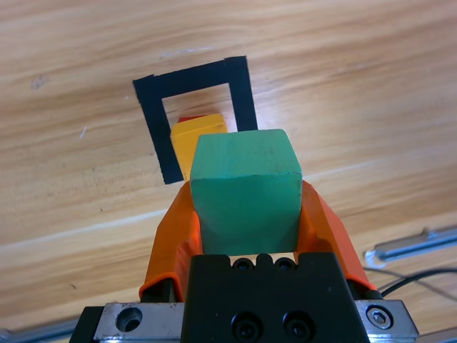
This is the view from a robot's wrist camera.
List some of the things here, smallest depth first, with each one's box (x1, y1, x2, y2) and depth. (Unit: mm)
1. yellow block: [171, 114, 227, 181]; 211 mm
2. metal bar: [373, 226, 457, 262]; 344 mm

